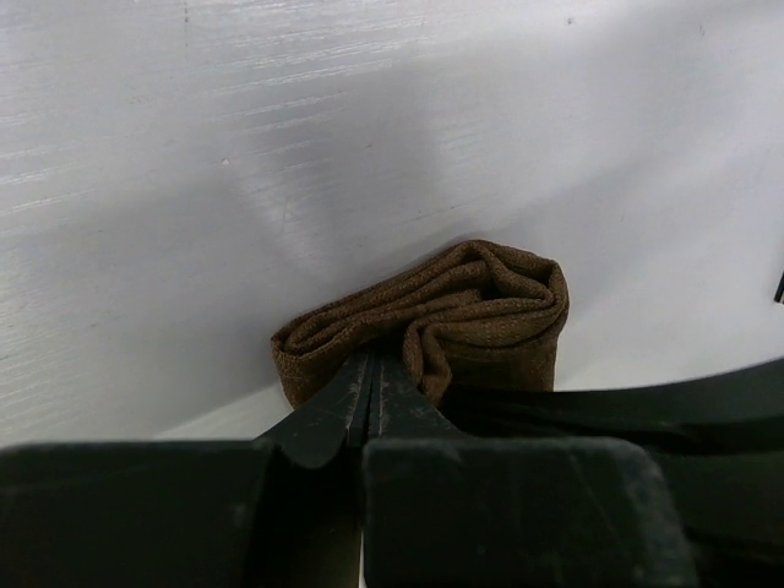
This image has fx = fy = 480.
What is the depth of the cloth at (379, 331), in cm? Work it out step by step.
Physical size: about 8.8 cm
Endpoints: (273, 345), (568, 308)
Size in the image = sqrt((568 - 273)^2 + (345 - 308)^2) = 297 px
Distance = focal length * physical size / size in the image = 480 * 8.8 / 297 = 14.2 cm
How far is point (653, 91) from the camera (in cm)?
16.0
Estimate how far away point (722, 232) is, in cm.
23.3
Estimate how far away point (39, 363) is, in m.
0.107
